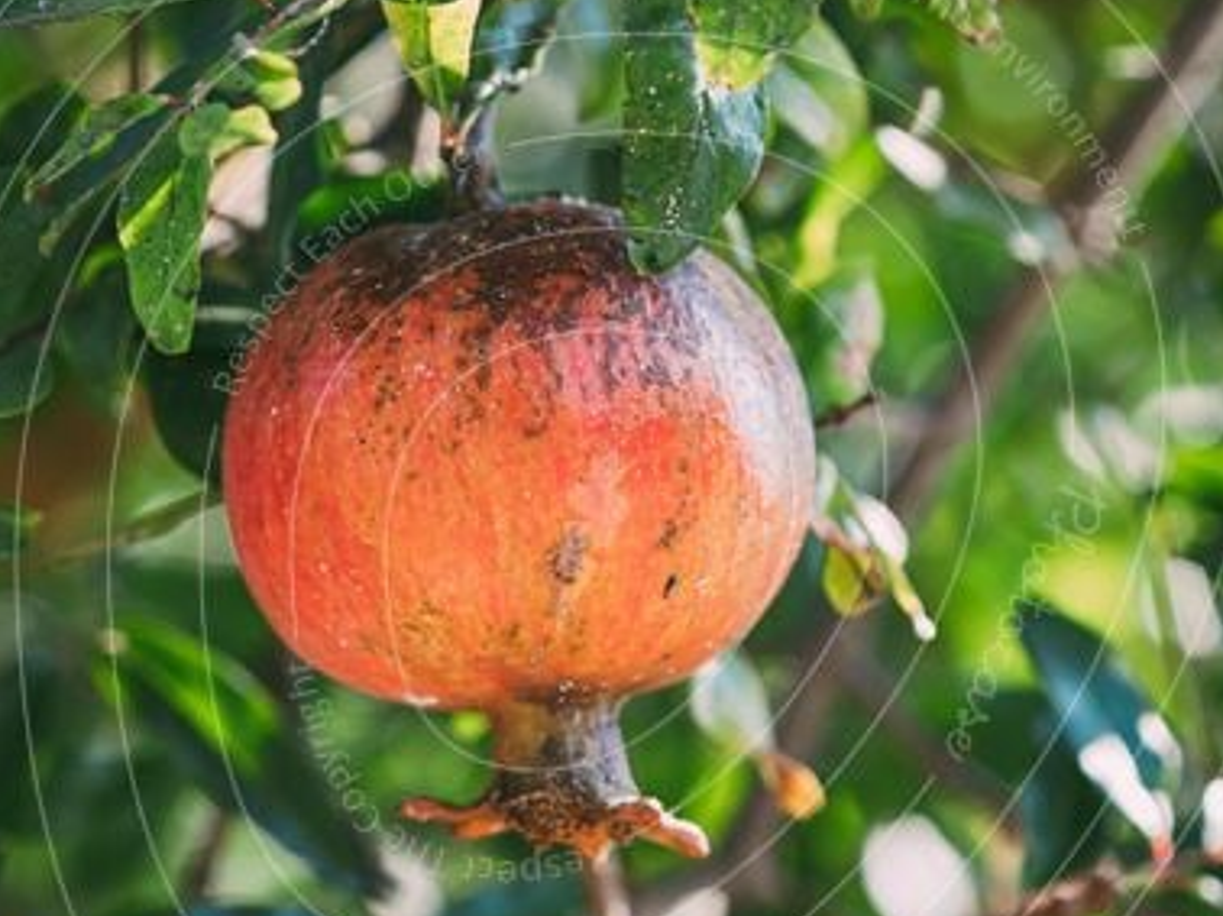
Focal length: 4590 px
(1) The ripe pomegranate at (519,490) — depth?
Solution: approx. 24.3 in
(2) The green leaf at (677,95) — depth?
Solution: approx. 23.6 in
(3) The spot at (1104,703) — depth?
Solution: approx. 32.6 in
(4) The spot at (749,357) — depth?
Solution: approx. 25.0 in
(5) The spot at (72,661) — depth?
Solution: approx. 34.8 in
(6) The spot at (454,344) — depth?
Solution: approx. 24.4 in
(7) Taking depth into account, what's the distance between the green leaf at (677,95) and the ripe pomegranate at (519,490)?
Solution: approx. 2.3 in
